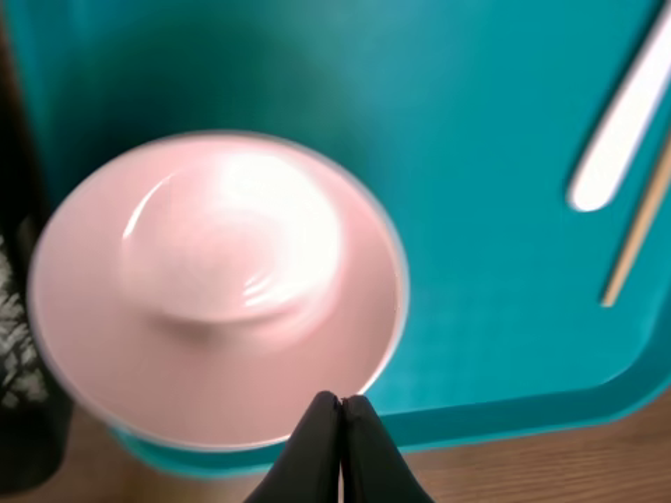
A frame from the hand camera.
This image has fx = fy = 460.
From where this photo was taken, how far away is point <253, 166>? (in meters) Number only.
0.165
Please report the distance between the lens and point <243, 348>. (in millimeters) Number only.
187
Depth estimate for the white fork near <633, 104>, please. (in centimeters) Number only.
18.5
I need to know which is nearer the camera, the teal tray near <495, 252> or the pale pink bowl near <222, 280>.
pale pink bowl
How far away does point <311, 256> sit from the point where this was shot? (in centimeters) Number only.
18.4
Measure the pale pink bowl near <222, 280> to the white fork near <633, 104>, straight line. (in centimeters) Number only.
18.4
